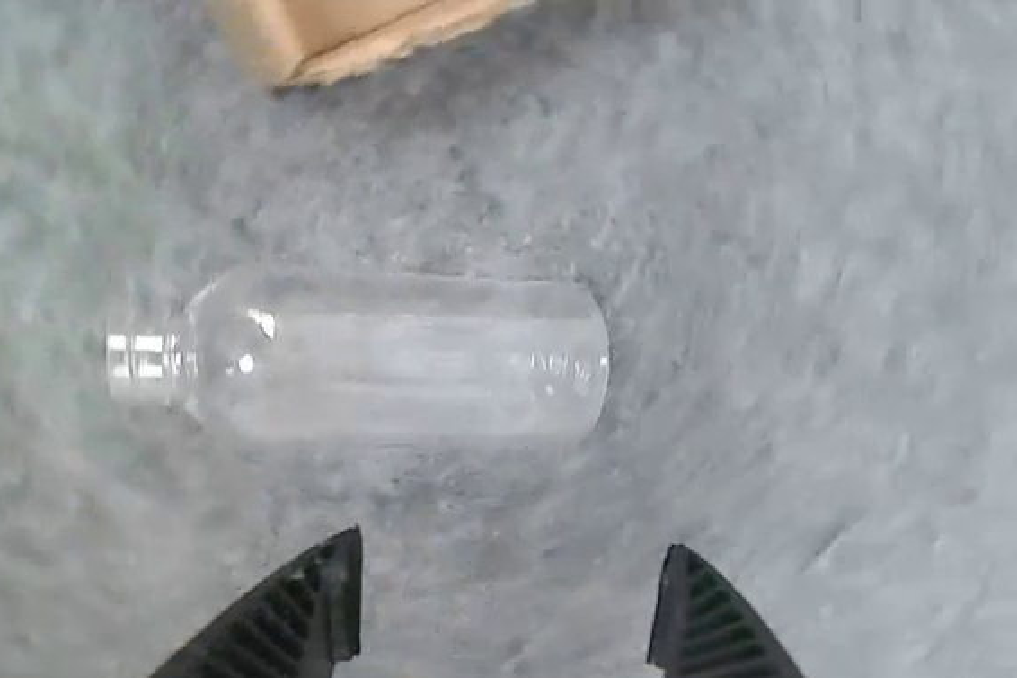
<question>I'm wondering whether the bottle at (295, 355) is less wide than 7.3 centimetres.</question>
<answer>Yes</answer>
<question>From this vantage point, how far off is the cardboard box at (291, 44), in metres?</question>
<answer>0.153 metres, roughly.</answer>
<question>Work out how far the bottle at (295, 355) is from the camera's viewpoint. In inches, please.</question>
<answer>I'd estimate 8.5 inches.</answer>
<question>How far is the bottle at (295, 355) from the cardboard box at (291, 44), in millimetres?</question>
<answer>It's about 83 millimetres.</answer>
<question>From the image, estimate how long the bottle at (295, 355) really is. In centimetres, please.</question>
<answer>That's around 14.7 centimetres.</answer>
